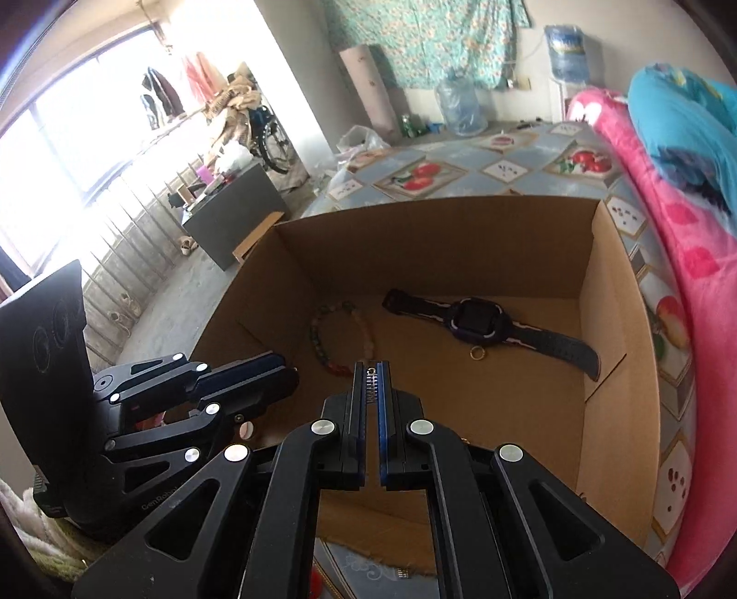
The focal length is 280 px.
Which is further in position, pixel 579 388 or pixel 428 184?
pixel 428 184

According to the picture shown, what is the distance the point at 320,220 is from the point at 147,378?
186 mm

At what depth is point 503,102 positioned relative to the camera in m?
1.414

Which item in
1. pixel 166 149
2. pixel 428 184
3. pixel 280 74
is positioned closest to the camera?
pixel 428 184

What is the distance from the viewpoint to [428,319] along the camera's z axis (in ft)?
0.856

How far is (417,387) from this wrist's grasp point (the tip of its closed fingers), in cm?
10.7

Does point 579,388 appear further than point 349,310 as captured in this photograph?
No

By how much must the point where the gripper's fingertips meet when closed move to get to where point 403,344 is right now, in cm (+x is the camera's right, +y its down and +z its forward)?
(2.3, 0.2, 12.5)

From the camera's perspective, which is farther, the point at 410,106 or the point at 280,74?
the point at 410,106

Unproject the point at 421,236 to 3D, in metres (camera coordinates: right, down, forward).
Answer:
(0.036, -0.053, 0.219)

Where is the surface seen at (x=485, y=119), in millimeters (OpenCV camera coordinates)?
(727, -1219, 1498)

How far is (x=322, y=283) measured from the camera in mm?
312

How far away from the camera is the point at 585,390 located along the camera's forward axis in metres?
0.165

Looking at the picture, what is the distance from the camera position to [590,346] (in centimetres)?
16.3

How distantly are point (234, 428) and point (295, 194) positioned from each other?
186.5cm

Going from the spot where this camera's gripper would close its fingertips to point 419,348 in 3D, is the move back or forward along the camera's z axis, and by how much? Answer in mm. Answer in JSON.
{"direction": "forward", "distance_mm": 117}

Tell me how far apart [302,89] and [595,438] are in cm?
186.8

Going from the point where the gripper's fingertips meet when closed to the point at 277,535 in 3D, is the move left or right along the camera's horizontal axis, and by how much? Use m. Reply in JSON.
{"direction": "left", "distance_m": 0.021}

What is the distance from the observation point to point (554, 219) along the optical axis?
16.1 centimetres

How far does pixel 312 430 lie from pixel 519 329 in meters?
0.195

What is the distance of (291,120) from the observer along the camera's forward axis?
1456mm

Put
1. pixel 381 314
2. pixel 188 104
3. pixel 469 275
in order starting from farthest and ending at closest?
1. pixel 188 104
2. pixel 381 314
3. pixel 469 275

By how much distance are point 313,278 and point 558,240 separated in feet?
0.812

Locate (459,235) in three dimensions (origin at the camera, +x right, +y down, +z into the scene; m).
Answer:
(0.064, -0.051, 0.205)

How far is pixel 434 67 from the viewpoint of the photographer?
1.361m

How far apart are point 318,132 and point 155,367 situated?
1.753 m

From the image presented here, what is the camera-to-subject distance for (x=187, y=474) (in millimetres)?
73
